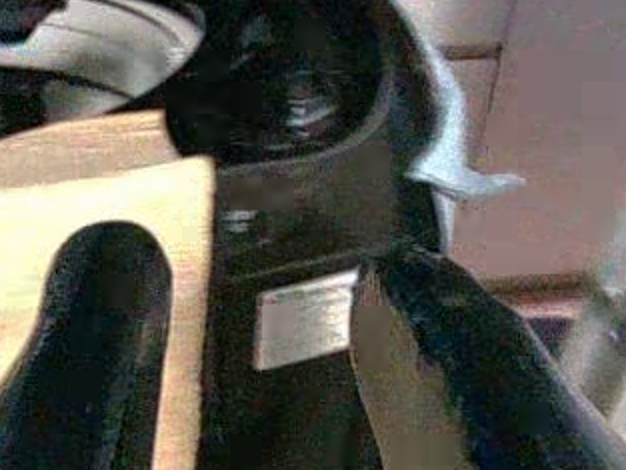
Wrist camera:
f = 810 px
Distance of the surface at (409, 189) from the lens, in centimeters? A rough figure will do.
The camera is 35 cm from the surface at (409, 189).
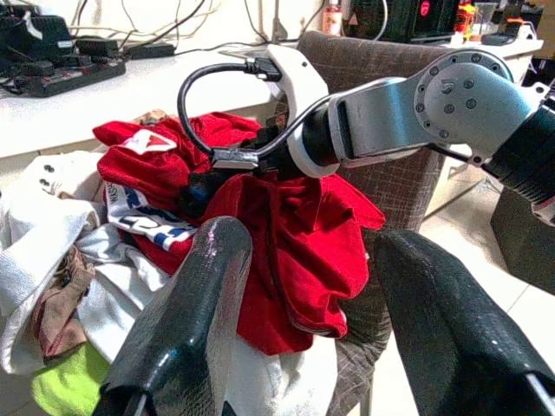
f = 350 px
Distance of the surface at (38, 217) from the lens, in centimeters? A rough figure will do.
The camera is 28 cm from the surface at (38, 217).
